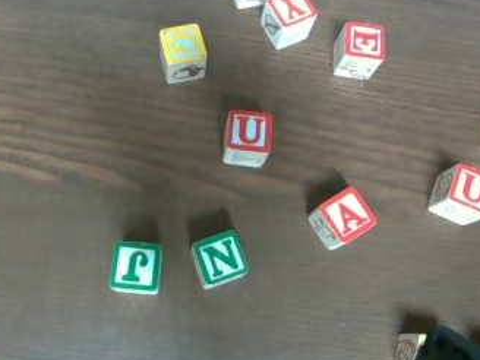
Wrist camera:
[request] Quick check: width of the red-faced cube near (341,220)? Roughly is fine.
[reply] 39 millimetres
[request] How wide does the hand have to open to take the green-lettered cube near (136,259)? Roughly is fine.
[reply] 31 millimetres
